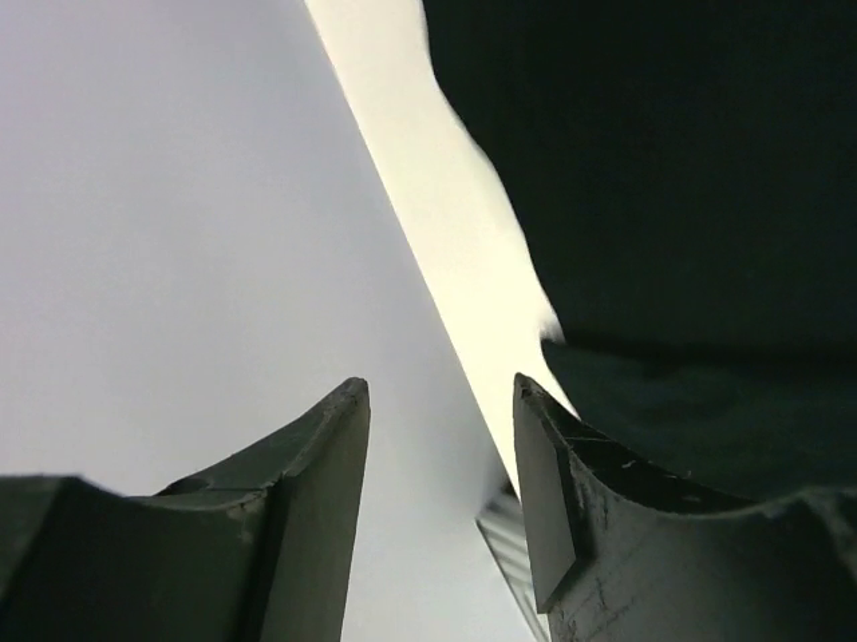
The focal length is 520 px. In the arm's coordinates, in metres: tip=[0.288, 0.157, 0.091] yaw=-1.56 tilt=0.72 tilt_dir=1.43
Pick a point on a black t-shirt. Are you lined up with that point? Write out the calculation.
Black t-shirt: at (670, 161)
Going straight down, the gripper lands at: (573, 265)
Gap right in the image ≈ 0.023 m
Gap up in the image ≈ 0.049 m
Image right, in the arm's axes = (cos(yaw), sin(yaw)) = (cos(-1.56), sin(-1.56)) = (0.011, -1.000)
Image up, in the arm's axes = (-sin(yaw), cos(yaw)) = (1.000, 0.011)
Move = gap right × image right + gap up × image up = 0.023 × (0.011, -1.000) + 0.049 × (1.000, 0.011) = (0.049, -0.022) m
Target = tip + move = (0.288, 0.157) + (0.049, -0.022) = (0.337, 0.135) m
Length of the move = √(0.049² + (-0.022)²) = 0.054 m
Lined up (within 0.02 m)? 0.054 ≥ 0.02, so no
